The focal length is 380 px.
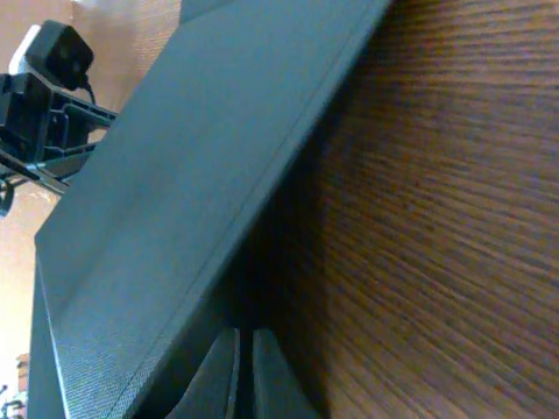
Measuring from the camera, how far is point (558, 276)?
85 millimetres

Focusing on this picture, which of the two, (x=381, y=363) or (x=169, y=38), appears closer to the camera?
(x=381, y=363)

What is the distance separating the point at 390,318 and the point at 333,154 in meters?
0.06

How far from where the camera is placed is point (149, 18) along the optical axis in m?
0.31

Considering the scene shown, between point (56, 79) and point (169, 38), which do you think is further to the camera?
point (56, 79)

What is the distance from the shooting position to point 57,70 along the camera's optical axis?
29.9cm

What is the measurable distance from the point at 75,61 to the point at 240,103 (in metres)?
0.27

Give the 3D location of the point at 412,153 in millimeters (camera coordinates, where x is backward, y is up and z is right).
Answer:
(-114, 17, 38)

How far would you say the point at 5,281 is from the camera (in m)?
0.85

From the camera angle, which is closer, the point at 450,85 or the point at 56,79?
the point at 450,85

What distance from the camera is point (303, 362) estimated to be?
14.5 centimetres

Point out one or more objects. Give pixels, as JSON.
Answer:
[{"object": "lid", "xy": [169, 175]}]

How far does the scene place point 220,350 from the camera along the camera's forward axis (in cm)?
7.7

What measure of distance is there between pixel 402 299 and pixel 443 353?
1.7cm

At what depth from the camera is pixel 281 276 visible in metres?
0.16

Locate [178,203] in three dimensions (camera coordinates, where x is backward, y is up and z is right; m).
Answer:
(-0.115, 0.002, -0.032)

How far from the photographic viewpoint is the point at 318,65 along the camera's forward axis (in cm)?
10.4

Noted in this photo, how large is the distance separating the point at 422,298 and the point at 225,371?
6.4 centimetres
